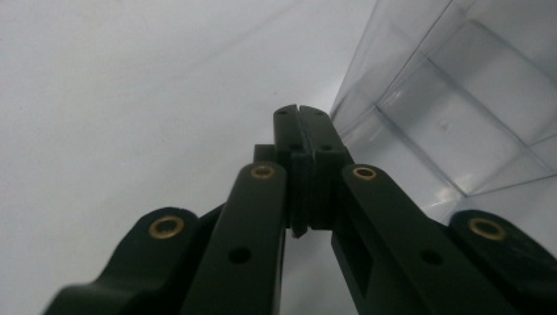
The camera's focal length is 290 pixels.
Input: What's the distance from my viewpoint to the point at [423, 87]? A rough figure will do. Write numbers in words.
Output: one hundred forty-three millimetres
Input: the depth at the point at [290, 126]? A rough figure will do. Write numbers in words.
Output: one hundred one millimetres
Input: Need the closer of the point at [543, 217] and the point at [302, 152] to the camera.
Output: the point at [302, 152]
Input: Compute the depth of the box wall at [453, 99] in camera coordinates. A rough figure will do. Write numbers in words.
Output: one hundred forty-two millimetres
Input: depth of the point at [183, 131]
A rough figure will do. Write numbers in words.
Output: one hundred twenty-eight millimetres
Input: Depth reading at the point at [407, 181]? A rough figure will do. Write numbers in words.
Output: one hundred twenty-six millimetres
